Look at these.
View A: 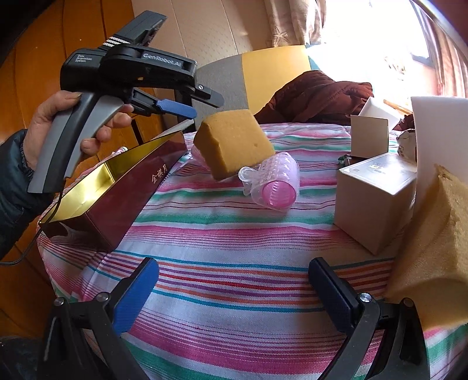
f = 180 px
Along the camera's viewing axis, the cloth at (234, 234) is 15.3 centimeters out.
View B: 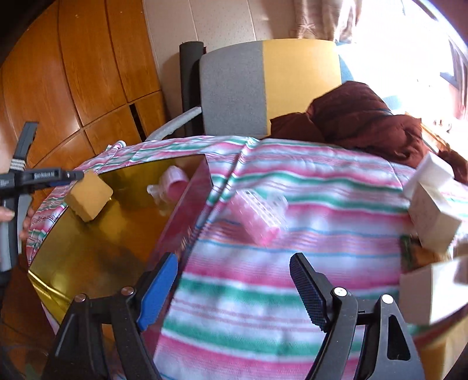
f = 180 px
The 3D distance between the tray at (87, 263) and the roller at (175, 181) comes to 19.5 centimeters.
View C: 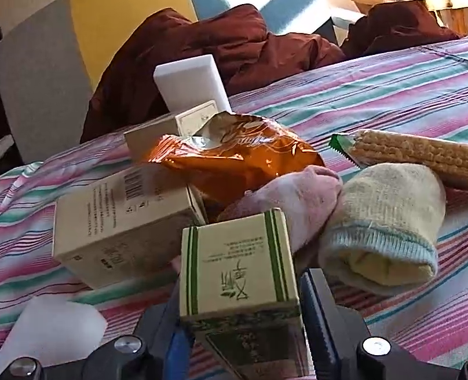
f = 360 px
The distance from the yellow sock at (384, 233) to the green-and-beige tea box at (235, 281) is 8.5 centimeters.
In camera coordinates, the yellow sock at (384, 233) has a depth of 15.1 centimeters.
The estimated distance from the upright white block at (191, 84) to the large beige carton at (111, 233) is 18.2 centimeters.
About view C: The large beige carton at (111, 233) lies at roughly 20.1 centimeters from the camera.
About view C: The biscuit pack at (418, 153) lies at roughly 18.5 centimeters from the camera.
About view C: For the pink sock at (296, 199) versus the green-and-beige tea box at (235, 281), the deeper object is the pink sock.
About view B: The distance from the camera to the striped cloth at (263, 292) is 14.9 centimeters.
